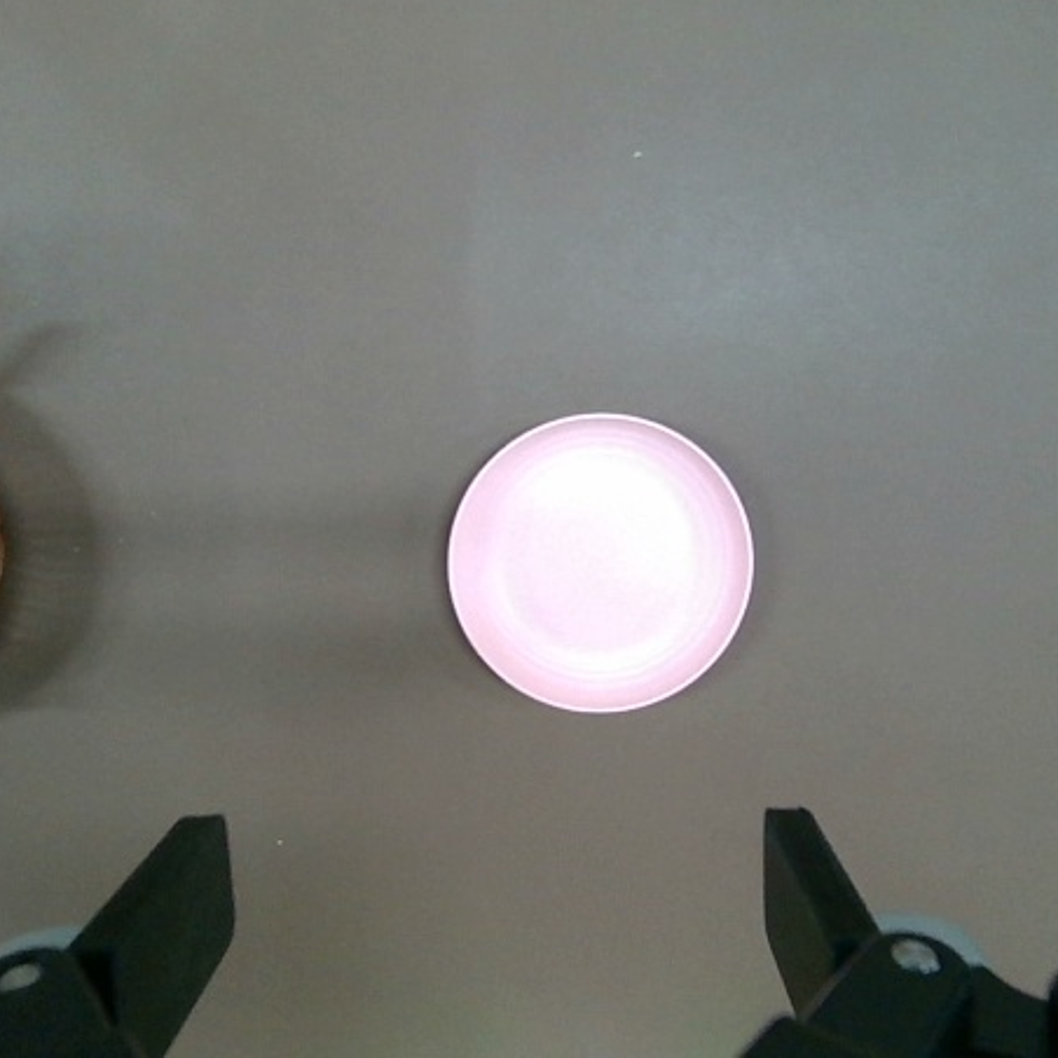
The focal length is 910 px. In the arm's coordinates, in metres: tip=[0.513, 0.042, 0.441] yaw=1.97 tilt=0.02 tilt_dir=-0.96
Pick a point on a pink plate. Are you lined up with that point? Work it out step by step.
Pink plate: at (602, 555)
Spot straight below the gripper: (550, 510)
Error right in the picture ~ 0.034 m
Error up in the picture ~ -0.031 m
Picture right, in the arm's axes = (cos(yaw), sin(yaw)) = (cos(1.97), sin(1.97)) = (-0.389, 0.921)
Picture up, in the arm's axes = (-sin(yaw), cos(yaw)) = (-0.921, -0.389)
Move = error right * picture right + error up * picture up = 0.034 * (-0.389, 0.921) + (-0.031) * (-0.921, -0.389) = (0.015, 0.043) m
New position = tip + move = (0.513, 0.042) + (0.015, 0.043) = (0.528, 0.085) m
Length of the move = sqrt(0.015**2 + 0.043**2) = 0.046 m
Lined up (within 0.02 m)? 0.046 >= 0.02, so no
